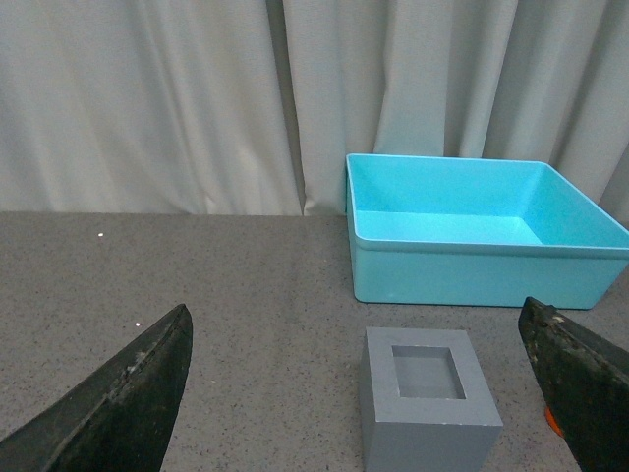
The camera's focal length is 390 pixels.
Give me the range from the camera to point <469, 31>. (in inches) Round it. Estimated at 21 in.
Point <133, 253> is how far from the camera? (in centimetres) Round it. Point <133, 253> sits about 56 cm away.
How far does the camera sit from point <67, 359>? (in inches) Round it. It's about 16 in away.
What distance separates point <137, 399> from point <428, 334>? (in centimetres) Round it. Straight line: 31 cm.
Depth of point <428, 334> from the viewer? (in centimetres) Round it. 34 cm from the camera.
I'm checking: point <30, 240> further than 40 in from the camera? no
